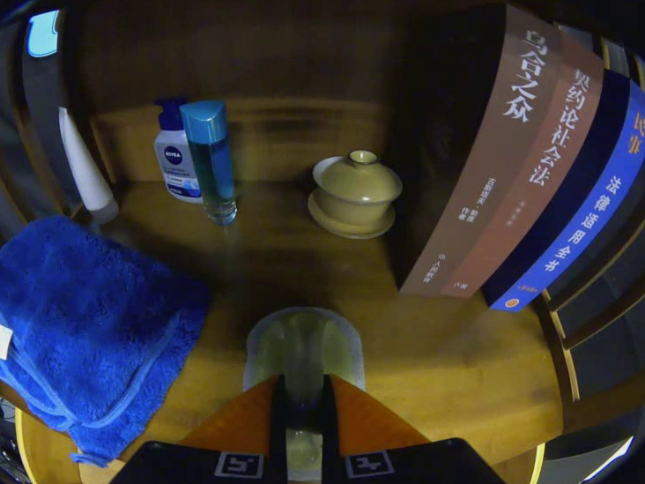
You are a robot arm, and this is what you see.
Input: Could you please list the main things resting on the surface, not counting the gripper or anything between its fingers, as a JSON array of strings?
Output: ["blue towel", "white tube", "white bottle with a dark blue top", "clear bottle with blue liquid and a blue cap", "cream lidded cup on a saucer", "brown book", "reddish-brown book", "blue book"]
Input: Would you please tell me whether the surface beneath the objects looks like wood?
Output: Yes, the surface looks like wood.
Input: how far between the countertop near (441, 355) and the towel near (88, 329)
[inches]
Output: 9.7 in
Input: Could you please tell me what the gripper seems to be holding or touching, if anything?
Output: A pale, translucent object
